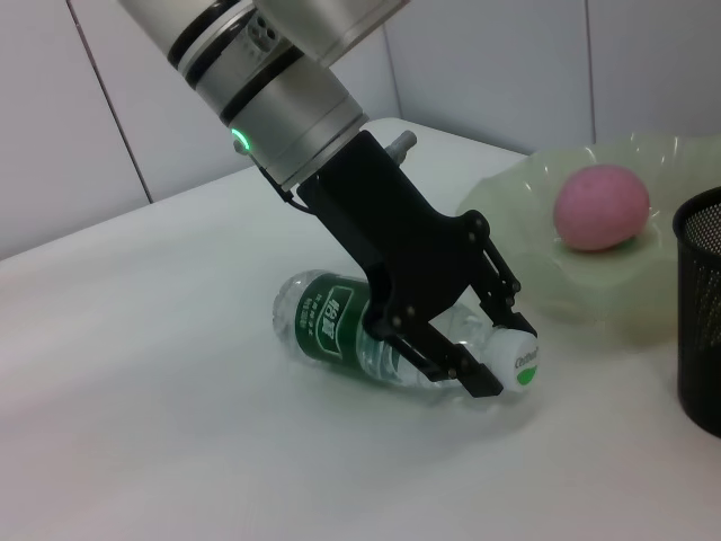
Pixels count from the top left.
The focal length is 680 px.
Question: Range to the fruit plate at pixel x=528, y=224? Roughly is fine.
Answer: I'd estimate 0.54 meters.

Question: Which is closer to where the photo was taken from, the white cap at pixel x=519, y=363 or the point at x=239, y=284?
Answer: The white cap at pixel x=519, y=363 is in front.

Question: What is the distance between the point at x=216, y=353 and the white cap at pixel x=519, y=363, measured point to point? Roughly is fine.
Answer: Estimated: 0.25 meters.

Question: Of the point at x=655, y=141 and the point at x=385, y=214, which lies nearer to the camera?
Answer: The closer one is the point at x=385, y=214.

